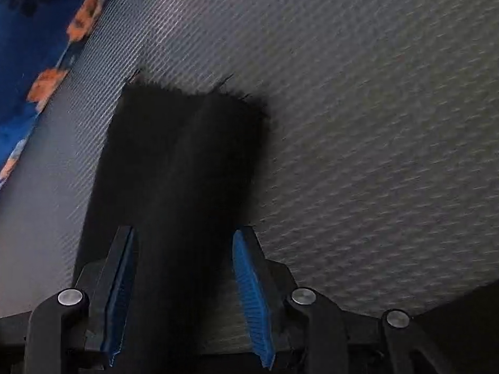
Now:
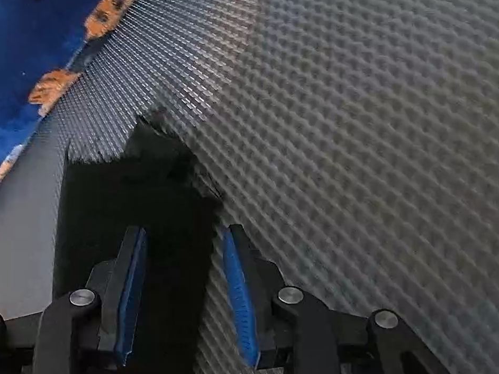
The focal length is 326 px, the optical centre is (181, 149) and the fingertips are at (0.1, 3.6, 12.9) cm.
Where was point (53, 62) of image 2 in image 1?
[45, 64]
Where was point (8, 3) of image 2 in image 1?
[4, 24]
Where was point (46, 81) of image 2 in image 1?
[41, 79]
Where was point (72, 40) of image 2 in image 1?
[58, 46]
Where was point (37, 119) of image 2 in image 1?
[35, 115]
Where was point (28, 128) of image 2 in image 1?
[28, 124]
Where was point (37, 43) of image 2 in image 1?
[30, 50]
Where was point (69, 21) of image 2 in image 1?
[54, 31]
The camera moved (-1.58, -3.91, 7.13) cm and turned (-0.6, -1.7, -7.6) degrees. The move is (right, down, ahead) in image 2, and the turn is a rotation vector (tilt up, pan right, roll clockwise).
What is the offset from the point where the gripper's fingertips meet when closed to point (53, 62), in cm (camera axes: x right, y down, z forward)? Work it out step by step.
In image 1: (45, 64)
Lens distortion: too large to triangulate
Estimated depth ≈ 25.1 cm
Right of the camera ≈ -10.7 cm
Down from the camera ≈ -7.3 cm
From the fingertips = (right, down, depth) - fingertips = (-10.7, -7.3, 25.1) - (0.1, 3.6, 12.9) = (-10.8, -10.9, 12.2) cm
If I closed now, would that point be between the fingertips? no
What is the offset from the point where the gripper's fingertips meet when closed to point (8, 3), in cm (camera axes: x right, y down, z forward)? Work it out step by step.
In image 1: (4, 24)
Lens distortion: too large to triangulate
Estimated depth ≈ 21.9 cm
Right of the camera ≈ -14.1 cm
Down from the camera ≈ -11.9 cm
From the fingertips = (right, down, depth) - fingertips = (-14.1, -11.9, 21.9) - (0.1, 3.6, 12.9) = (-14.2, -15.5, 9.0) cm
If I closed now, would that point be between the fingertips? no
